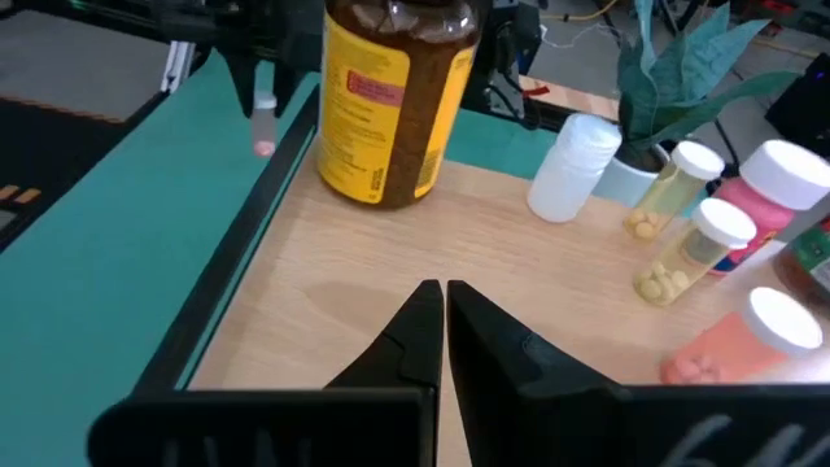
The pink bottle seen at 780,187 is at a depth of 0.214 m.
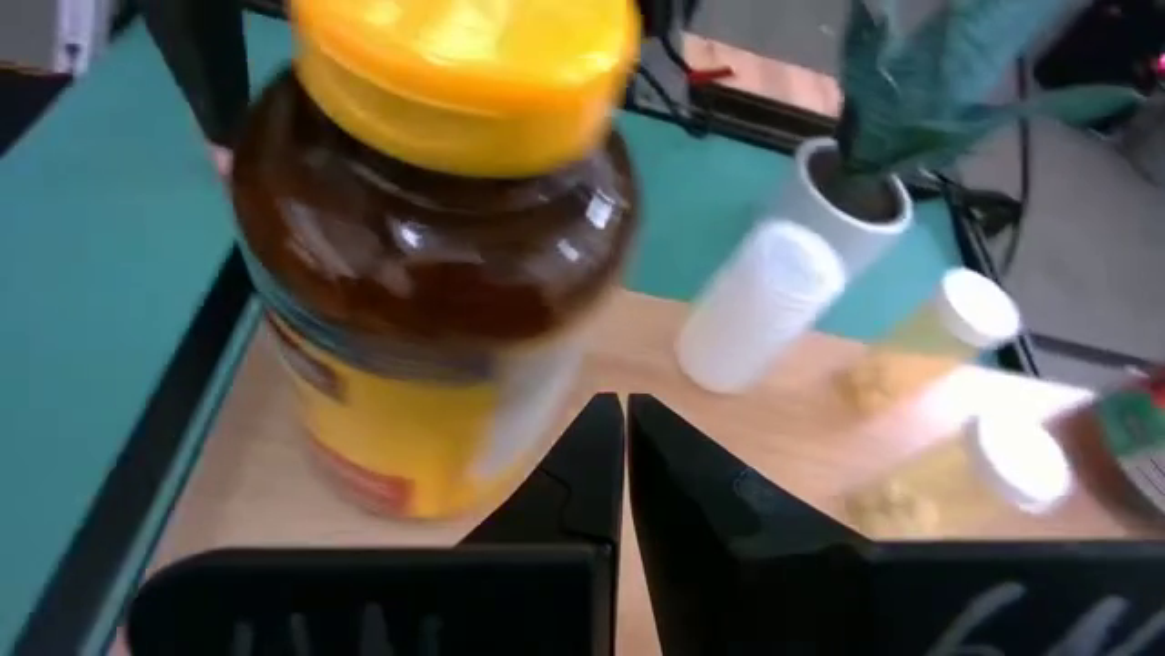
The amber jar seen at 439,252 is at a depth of 0.092 m.
